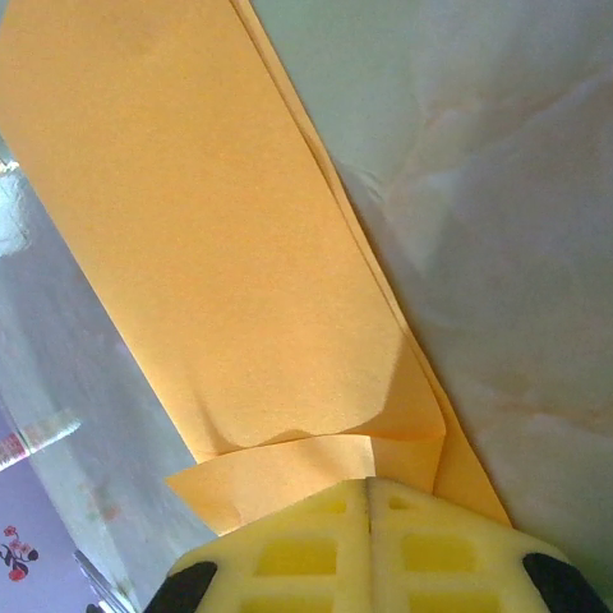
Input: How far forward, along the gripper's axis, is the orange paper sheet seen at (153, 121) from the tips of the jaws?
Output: 28mm
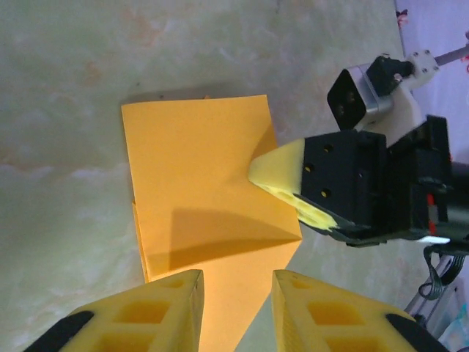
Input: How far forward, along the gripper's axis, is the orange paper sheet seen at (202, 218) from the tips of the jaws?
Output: 68mm
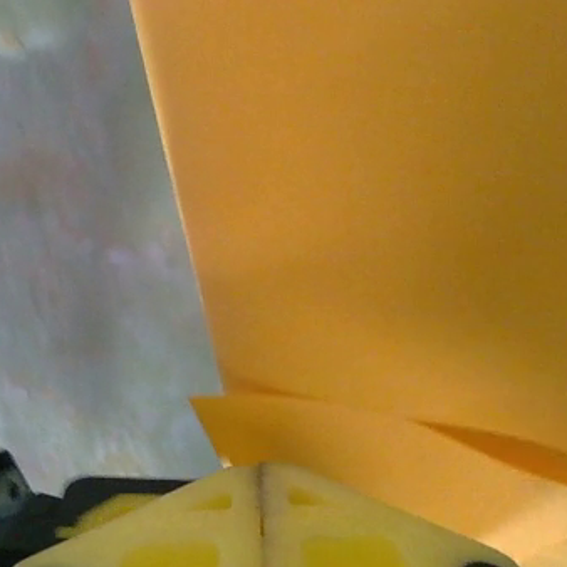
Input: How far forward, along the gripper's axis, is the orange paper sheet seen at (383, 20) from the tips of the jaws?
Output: 40mm
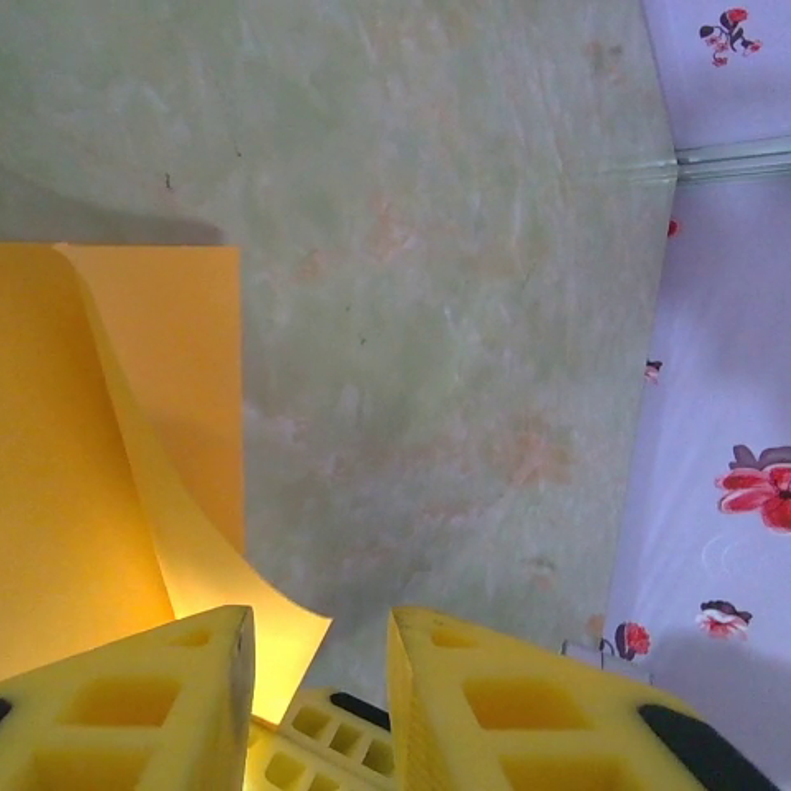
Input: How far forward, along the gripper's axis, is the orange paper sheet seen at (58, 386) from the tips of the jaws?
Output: 68mm
